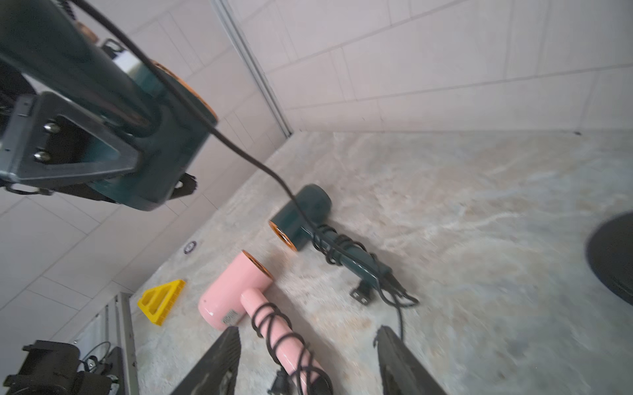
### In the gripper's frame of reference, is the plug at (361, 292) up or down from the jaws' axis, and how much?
down by 14.2 cm

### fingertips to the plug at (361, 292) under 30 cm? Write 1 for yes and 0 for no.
1

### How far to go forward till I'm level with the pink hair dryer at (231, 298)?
19.5 cm

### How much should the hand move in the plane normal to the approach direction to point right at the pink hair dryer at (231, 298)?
left by 12.2 cm, then down by 19.0 cm

